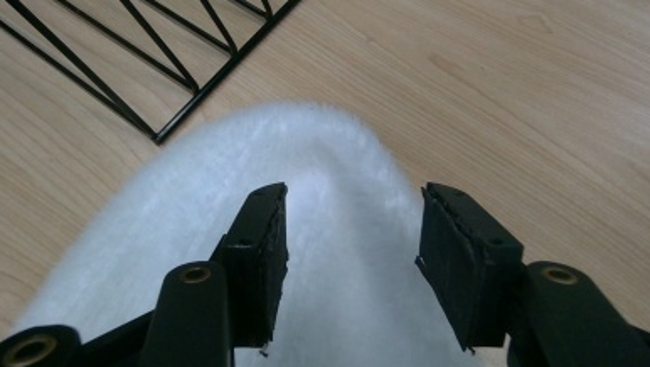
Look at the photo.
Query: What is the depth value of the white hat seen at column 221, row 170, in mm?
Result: 150
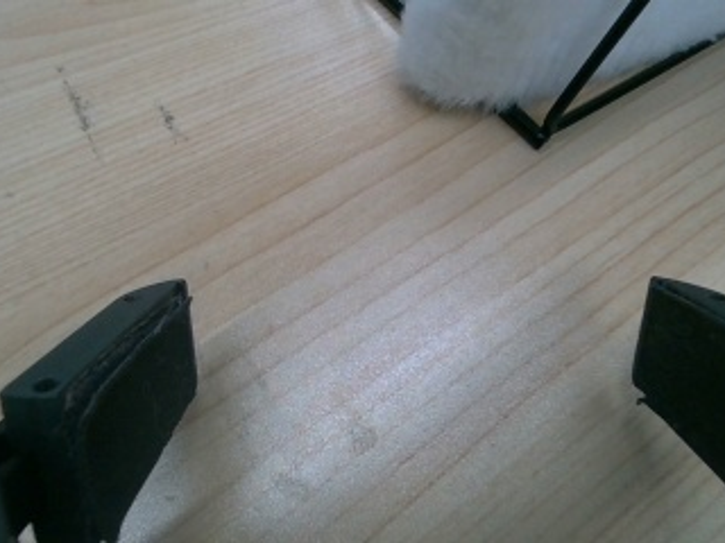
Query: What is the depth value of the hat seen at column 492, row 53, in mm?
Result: 119
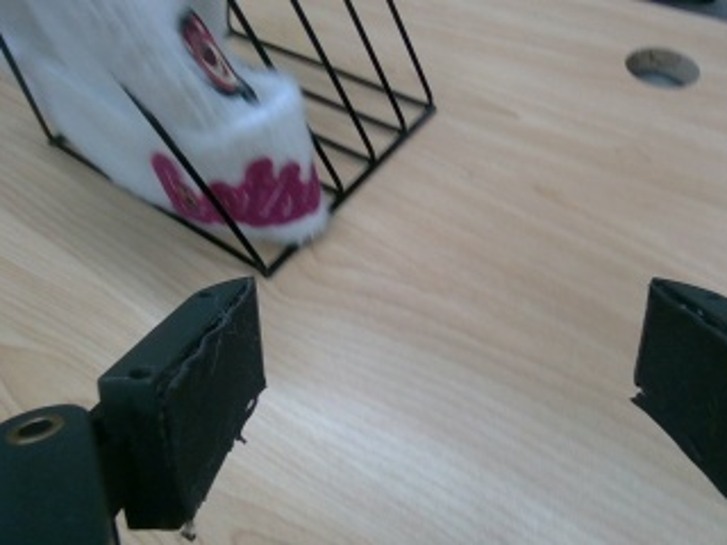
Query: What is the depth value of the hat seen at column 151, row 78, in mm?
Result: 189
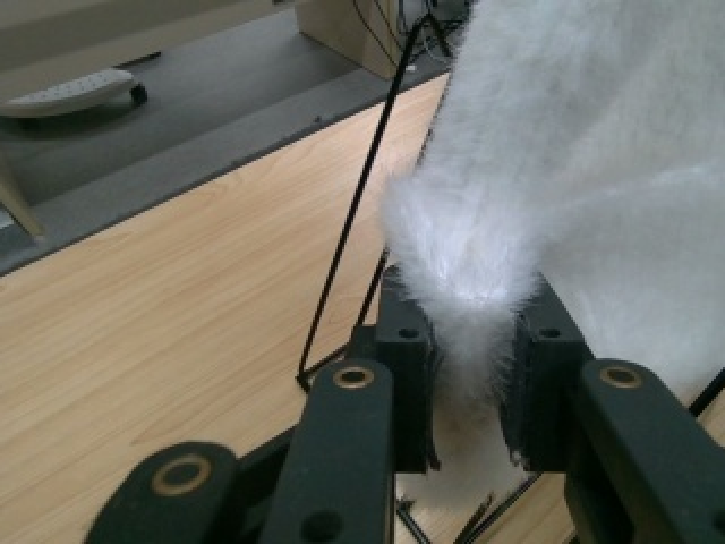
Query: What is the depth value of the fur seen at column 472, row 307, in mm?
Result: 86
